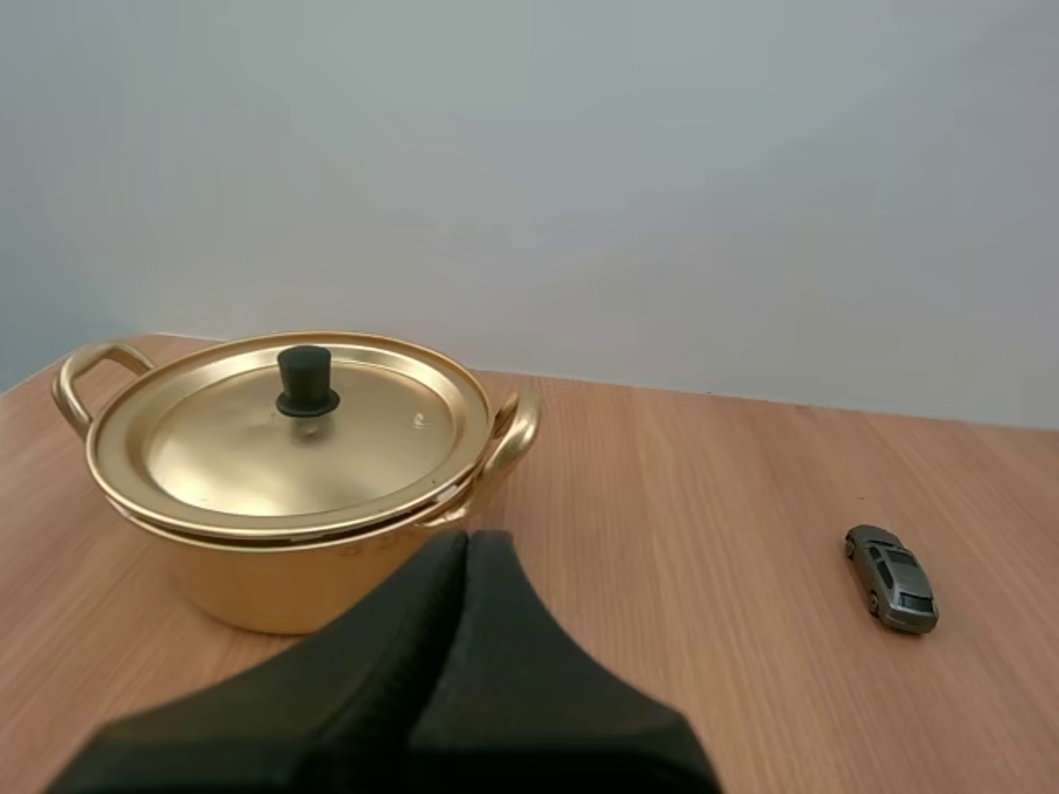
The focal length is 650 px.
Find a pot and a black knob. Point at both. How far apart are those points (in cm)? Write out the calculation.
Pot: at (273, 586), depth ≈ 24.4 cm
Black knob: at (306, 381), depth ≈ 27.4 cm
Gap across the image ≈ 7.9 cm
Depth gap = 27.4 - 24.4 = 3.0 cm
Total distance = √(gap across the image² + depth gap²) = √(7.9² + 3.0²) = 8.5 cm
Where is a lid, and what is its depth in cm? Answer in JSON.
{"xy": [201, 449], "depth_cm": 26.1}
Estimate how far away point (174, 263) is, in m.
0.475
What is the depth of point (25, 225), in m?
0.466
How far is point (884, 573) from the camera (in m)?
0.313
